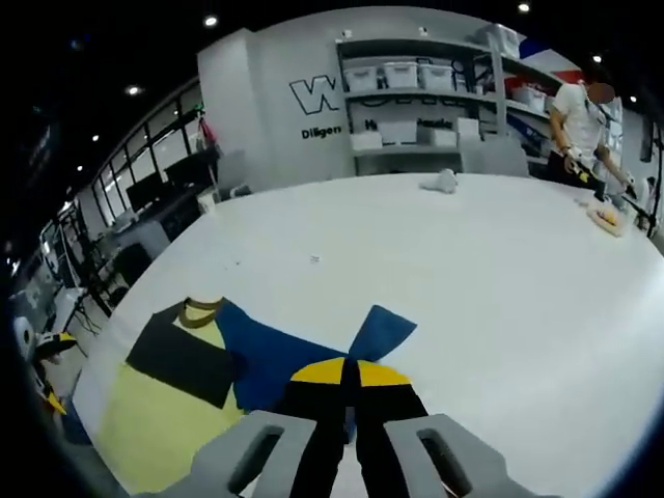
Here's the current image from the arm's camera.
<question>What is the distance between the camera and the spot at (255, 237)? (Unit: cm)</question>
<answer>59.1 centimetres</answer>
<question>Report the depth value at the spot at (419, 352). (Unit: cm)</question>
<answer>25.4 centimetres</answer>
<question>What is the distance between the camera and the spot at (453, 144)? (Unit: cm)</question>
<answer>170.0 centimetres</answer>
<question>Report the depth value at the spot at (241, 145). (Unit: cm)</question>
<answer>206.4 centimetres</answer>
